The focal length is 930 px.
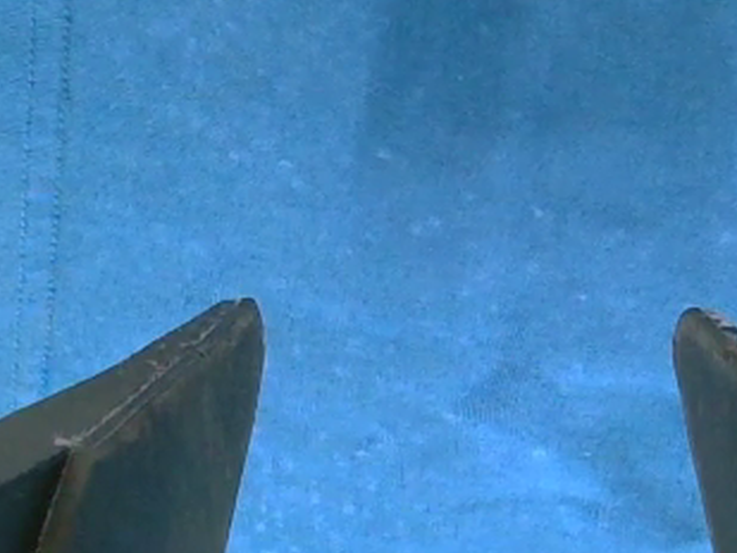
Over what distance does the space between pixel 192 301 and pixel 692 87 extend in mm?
114

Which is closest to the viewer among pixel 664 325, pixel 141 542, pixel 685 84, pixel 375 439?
pixel 141 542

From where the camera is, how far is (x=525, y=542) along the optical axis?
224mm

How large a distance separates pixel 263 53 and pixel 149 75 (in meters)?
0.02

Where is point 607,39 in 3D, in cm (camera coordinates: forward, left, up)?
(16.9, -4.5, 4.5)

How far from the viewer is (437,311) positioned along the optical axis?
20.0 centimetres

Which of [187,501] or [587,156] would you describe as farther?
[587,156]

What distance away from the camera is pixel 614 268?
189 mm

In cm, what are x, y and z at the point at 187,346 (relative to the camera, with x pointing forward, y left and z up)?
(12.6, 2.3, -0.9)

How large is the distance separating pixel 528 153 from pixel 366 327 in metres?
0.05

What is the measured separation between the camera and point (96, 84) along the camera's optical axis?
18.9cm

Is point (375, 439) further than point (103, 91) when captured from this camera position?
Yes

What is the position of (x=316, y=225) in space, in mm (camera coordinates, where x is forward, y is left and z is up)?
(195, 10, 11)

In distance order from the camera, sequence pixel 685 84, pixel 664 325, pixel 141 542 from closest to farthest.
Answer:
1. pixel 141 542
2. pixel 685 84
3. pixel 664 325

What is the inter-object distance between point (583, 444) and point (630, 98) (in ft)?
0.27

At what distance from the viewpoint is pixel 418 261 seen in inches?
7.68

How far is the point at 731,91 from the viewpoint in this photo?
0.555 feet

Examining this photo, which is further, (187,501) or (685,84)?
(685,84)

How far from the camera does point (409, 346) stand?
0.671 feet

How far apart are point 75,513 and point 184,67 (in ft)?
0.38

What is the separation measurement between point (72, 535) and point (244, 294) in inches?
4.67

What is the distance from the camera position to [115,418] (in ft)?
0.33

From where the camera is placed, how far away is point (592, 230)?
0.19 m
